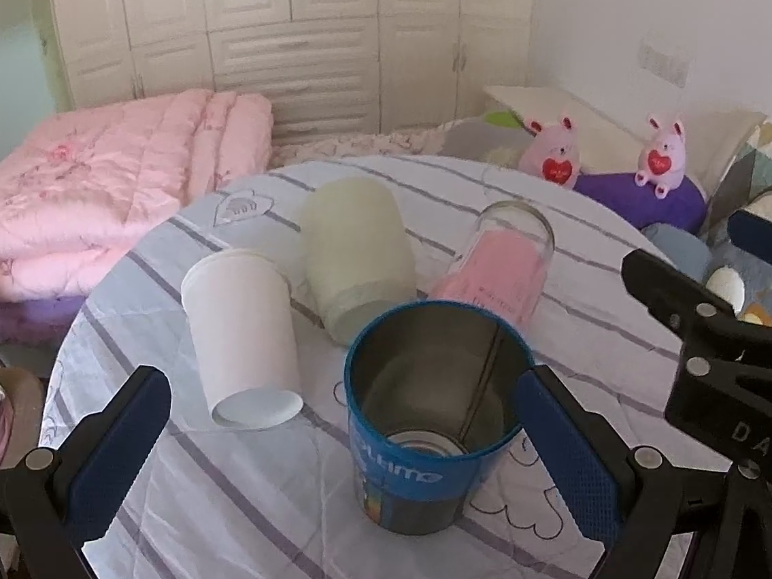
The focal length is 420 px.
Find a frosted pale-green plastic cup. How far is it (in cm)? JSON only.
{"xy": [357, 257], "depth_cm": 26.0}
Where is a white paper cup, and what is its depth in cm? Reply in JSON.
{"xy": [245, 339], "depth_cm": 21.8}
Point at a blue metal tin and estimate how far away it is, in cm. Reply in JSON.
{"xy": [428, 414], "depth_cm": 20.4}
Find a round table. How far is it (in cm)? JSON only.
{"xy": [282, 550], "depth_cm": 16.5}
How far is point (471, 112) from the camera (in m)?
2.009
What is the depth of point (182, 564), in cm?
15.4
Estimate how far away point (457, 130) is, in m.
1.314
